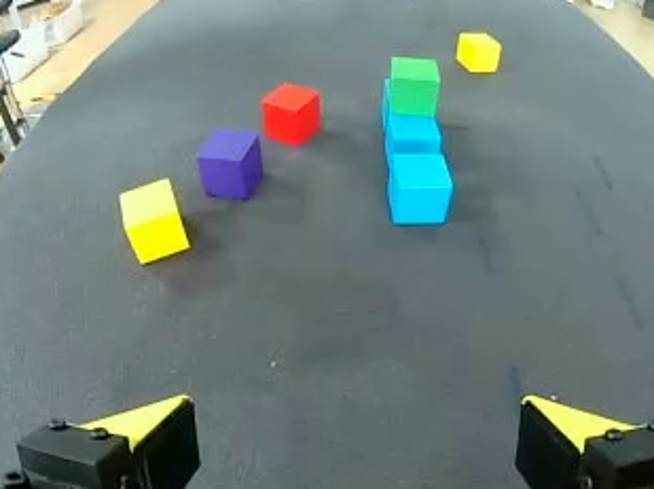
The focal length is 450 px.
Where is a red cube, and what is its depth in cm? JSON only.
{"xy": [291, 109], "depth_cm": 28.2}
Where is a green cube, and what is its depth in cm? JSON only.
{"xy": [413, 94], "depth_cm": 27.0}
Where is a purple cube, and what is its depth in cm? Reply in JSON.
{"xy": [229, 155], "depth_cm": 24.4}
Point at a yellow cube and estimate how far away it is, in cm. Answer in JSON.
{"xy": [151, 214], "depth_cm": 21.0}
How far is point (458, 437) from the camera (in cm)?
17.5
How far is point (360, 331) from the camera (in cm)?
20.9
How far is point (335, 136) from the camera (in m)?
0.314
